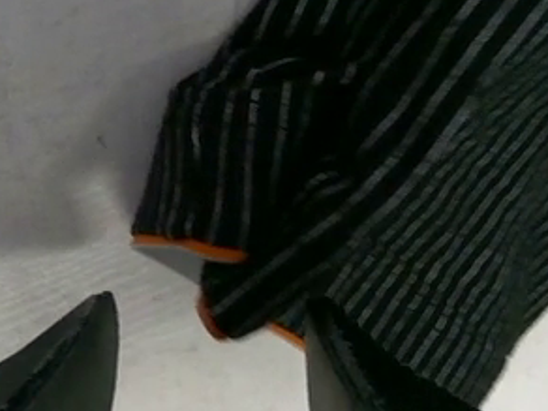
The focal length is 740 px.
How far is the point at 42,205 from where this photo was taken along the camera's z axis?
0.497 ft

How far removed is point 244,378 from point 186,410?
20 mm

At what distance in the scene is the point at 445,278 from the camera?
20.7 cm

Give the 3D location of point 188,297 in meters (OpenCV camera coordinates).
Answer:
(-0.022, 0.024, 0.187)

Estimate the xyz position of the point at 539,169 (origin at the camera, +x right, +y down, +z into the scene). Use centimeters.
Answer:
(7.1, -0.9, 20.0)

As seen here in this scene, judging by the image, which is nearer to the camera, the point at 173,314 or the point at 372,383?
the point at 372,383

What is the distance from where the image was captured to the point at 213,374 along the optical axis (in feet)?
0.696

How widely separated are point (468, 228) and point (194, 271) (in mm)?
74

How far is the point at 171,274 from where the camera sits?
0.180 m

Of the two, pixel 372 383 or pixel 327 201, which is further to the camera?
pixel 327 201

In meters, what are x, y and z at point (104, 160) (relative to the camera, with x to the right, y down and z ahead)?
(-0.035, -0.009, 0.151)

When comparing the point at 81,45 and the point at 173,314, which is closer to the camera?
the point at 81,45

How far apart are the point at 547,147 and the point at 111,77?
0.383 feet

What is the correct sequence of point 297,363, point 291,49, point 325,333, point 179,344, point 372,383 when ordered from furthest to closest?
point 297,363 → point 179,344 → point 291,49 → point 325,333 → point 372,383

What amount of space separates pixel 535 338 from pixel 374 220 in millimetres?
136

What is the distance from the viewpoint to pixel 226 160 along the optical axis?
0.149 m

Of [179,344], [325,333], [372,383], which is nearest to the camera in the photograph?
[372,383]

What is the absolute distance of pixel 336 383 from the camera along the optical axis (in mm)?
104

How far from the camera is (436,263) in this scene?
20.3cm

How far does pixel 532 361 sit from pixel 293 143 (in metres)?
0.189

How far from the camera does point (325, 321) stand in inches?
5.03

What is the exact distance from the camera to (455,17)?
0.158 meters
